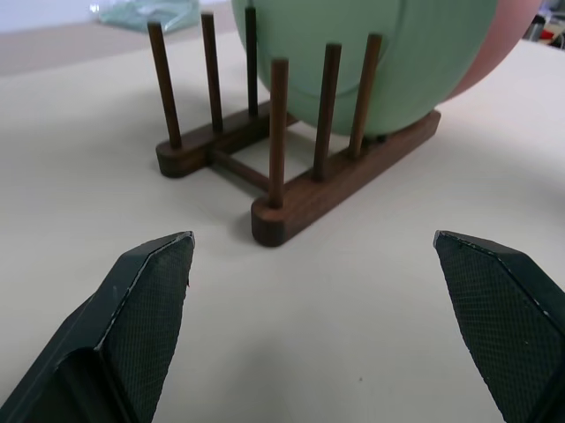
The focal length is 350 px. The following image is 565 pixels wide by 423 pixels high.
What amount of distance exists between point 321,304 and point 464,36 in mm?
151

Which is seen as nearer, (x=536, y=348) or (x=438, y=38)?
(x=536, y=348)

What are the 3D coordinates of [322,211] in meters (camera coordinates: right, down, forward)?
(0.024, -0.002, 0.213)

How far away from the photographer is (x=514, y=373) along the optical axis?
6.8cm

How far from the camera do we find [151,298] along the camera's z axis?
73mm

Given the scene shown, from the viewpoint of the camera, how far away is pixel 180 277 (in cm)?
9.3

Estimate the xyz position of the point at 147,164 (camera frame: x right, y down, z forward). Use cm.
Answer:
(-9.9, -3.7, 25.5)

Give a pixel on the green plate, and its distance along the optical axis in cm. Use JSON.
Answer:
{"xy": [397, 63], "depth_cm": 19.4}

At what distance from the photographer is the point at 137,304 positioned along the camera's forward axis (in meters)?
0.067

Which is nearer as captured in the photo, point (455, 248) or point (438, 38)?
point (455, 248)

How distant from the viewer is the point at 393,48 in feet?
0.622

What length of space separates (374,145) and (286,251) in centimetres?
11.2

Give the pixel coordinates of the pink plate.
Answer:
(515, 35)

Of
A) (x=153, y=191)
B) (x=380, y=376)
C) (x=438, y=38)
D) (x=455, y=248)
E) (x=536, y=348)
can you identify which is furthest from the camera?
(x=153, y=191)

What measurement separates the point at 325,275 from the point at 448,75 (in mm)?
128

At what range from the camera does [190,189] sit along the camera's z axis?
0.765 feet

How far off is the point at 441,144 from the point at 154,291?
28.0 cm

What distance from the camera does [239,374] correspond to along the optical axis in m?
0.133

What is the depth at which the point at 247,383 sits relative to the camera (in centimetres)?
13.1
